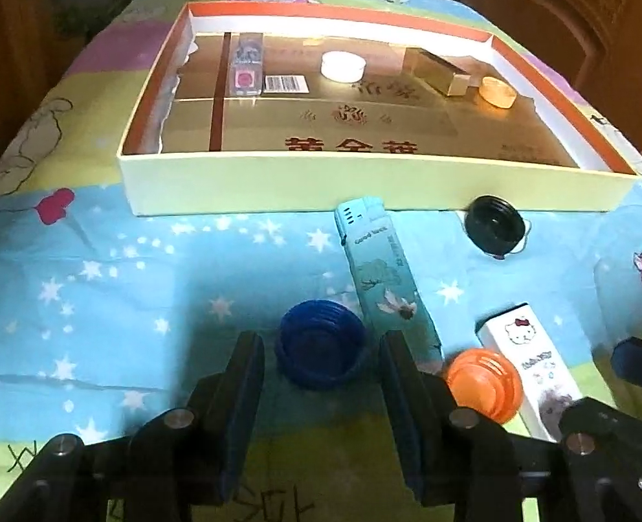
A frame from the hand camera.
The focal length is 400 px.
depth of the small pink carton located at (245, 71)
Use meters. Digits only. 0.213
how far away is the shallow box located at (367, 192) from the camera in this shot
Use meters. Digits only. 0.172
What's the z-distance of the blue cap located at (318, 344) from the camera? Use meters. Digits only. 0.136
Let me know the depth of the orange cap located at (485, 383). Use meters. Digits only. 0.129
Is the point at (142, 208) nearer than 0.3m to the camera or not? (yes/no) yes
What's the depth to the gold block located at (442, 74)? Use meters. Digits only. 0.254
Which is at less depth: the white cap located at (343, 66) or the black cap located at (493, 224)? black cap
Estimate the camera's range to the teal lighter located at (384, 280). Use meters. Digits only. 0.149
